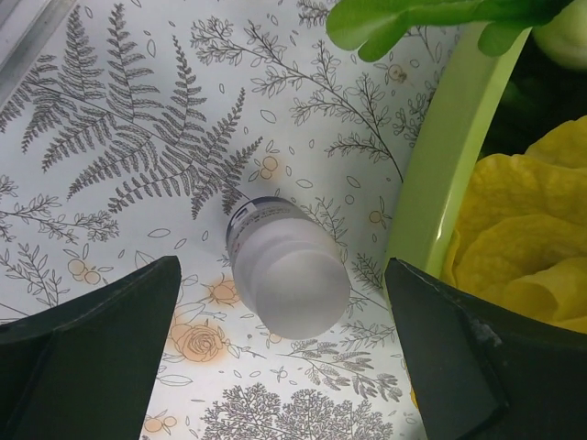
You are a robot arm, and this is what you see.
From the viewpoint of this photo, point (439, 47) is 22 centimeters away.
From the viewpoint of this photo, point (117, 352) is 10 centimeters away.
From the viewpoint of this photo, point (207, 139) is 20 centimeters away.
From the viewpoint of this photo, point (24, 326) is 8 centimeters away.
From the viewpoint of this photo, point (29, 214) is 19 centimeters away.
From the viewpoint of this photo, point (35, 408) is 7 centimeters away.
